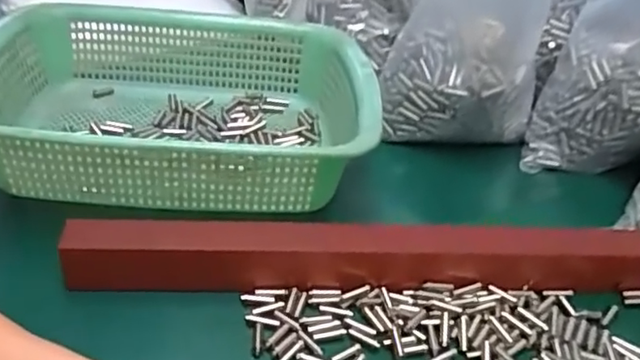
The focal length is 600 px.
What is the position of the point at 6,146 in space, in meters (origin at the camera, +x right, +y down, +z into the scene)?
(-0.197, -0.021, 0.364)

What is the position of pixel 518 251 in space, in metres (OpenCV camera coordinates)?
(0.128, 0.047, 0.394)

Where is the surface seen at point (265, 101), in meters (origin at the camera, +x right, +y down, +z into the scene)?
(-0.052, -0.073, 0.559)

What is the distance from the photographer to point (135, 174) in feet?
1.272

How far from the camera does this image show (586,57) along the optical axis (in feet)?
1.663

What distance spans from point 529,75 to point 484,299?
0.215 m

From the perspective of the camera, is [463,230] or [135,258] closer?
[135,258]

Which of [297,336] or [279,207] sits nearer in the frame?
[297,336]

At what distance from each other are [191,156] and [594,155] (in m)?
0.345

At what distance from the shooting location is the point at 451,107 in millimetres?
502

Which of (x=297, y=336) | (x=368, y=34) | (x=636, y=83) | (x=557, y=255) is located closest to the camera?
(x=297, y=336)

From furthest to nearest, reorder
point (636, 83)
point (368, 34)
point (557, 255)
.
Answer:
point (368, 34), point (636, 83), point (557, 255)

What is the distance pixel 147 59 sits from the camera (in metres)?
0.550

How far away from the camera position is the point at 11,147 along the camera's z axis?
14.33 inches

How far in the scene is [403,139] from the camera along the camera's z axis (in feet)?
1.764

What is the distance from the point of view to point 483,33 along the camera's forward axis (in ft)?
1.771

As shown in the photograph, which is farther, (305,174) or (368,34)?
(368,34)

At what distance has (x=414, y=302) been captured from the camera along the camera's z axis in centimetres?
38.5

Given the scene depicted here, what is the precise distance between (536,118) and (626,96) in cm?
8.0

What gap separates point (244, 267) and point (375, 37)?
0.935 feet

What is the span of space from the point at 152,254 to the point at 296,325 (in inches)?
3.86

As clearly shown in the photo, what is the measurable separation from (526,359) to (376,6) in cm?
34.8

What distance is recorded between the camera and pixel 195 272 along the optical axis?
14.57 inches
